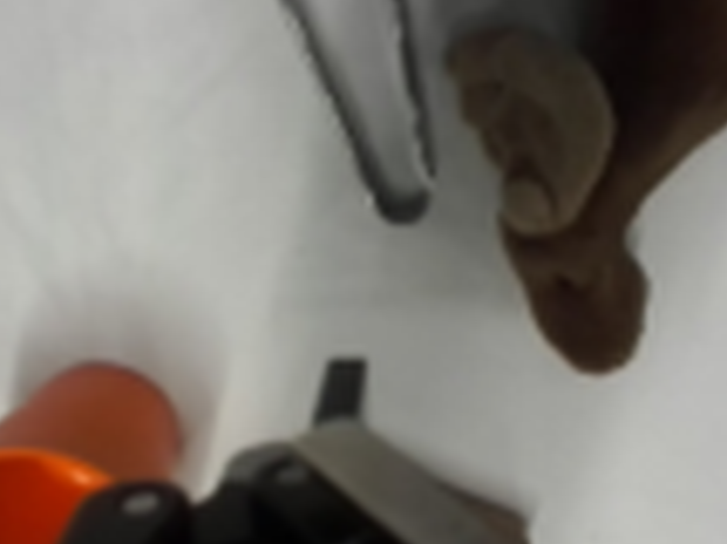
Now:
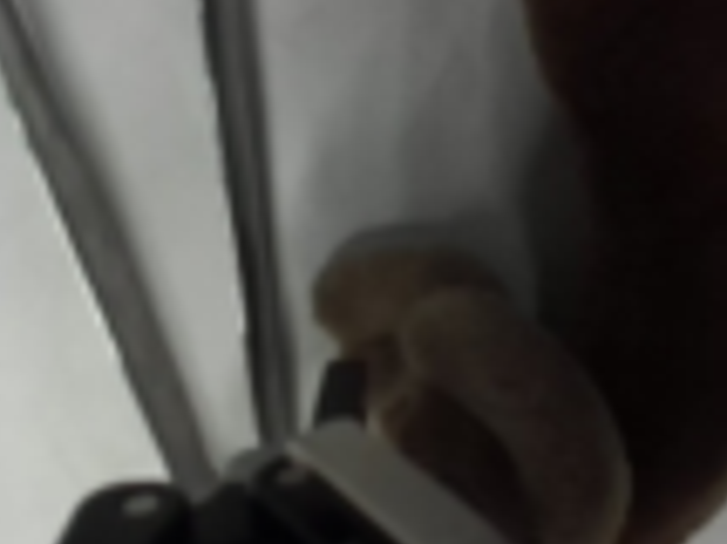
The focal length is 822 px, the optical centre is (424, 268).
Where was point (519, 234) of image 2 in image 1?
[557, 22]
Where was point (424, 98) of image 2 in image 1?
out of view
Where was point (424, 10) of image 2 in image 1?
out of view
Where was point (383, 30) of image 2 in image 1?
out of view
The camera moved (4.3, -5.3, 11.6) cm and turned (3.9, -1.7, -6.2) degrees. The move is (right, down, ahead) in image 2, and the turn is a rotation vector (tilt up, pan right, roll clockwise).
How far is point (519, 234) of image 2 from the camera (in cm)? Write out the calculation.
Match in image 1: (557, 22)
Lens distortion: small
Without the rotation = (557, 22) rotated by (-3.9, 1.7, 6.2) degrees = (602, 97)
Parallax in y = 97 - 234 = -137 px
Pixels from centre = 97 - 268 = -171 px
Depth = (focal length · move down - pixels from centre · move ahead) / parallax = (822 · (-5.3) - (-171) · 11.6) / (-137) = (-4356.6 - (-1983.6)) / (-137) = -2373 / (-137) = 17.3 cm
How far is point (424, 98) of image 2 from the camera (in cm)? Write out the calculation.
Match in image 1: out of view, so can't triangulate
Depth ≈ 16.9 cm
